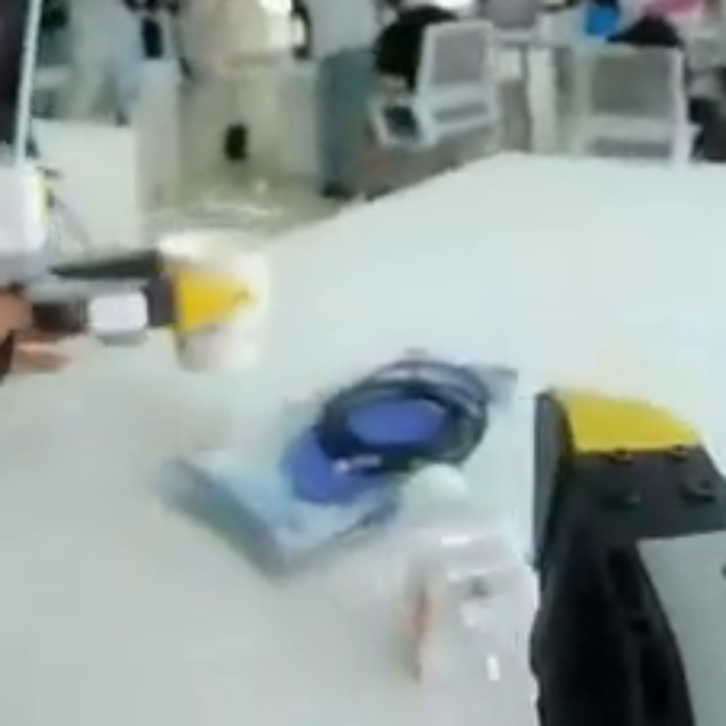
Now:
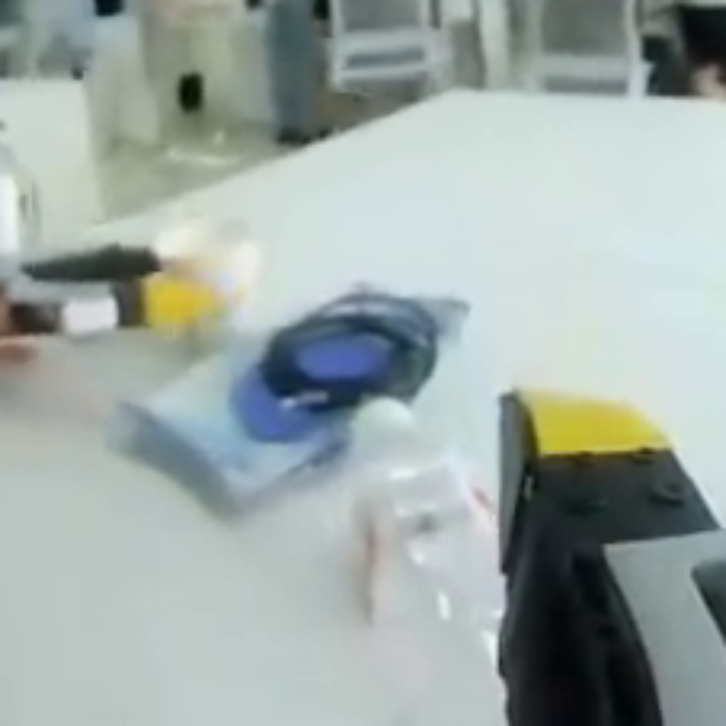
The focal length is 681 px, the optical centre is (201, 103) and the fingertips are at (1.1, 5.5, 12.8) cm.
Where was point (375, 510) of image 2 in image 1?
[427, 574]
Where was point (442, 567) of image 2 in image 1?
[494, 630]
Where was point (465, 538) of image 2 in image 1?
[516, 600]
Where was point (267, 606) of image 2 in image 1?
[311, 663]
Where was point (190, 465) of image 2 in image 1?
[241, 524]
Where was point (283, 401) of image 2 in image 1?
[336, 463]
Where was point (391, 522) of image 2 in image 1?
[443, 586]
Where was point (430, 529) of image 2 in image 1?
[482, 593]
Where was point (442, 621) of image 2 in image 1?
[490, 682]
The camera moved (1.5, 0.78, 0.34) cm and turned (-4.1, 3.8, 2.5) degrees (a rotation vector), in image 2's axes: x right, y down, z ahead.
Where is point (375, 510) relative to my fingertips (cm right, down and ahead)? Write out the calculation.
Match in image 1: (427, 574)
Lens distortion: too large to triangulate
Depth ~ 21.8 cm
Right of the camera ~ 6.6 cm
Down from the camera ~ 15.4 cm
From the fingertips = (right, down, depth) - fingertips = (6.6, 15.4, 21.8) - (1.1, 5.5, 12.8) = (5.5, 9.9, 9.0) cm
Is that point where the fingertips would close? no
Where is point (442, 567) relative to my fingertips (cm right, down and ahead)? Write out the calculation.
Match in image 1: (494, 630)
Lens distortion: too large to triangulate
Depth ~ 17.7 cm
Right of the camera ~ 8.0 cm
Down from the camera ~ 15.4 cm
From the fingertips = (right, down, depth) - fingertips = (8.0, 15.4, 17.7) - (1.1, 5.5, 12.8) = (6.9, 9.9, 4.9) cm
Is that point where the fingertips would close? no
